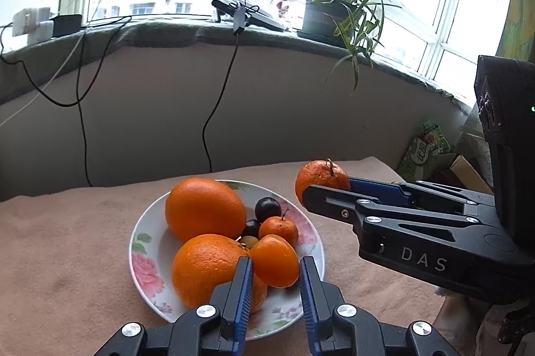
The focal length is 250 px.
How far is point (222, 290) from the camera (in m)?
0.093
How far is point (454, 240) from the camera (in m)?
0.083
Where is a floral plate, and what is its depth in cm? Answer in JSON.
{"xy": [141, 254], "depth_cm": 19.1}
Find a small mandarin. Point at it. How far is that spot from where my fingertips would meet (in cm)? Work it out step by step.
Where the fingertips would meet: pixel (276, 265), depth ≈ 13.1 cm
Small mandarin: pixel (274, 261), depth ≈ 11.7 cm
Ahead = object depth - fingertip depth = 11.7 - 13.1 = -1.4 cm
Right of the fingertips ≈ -0.1 cm
Down from the fingertips ≈ -0.6 cm
Total distance = √(ahead² + right² + down²) = √((-1.4)² + (-0.1)² + (-0.6)²) = 1.5 cm
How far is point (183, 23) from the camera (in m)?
0.303
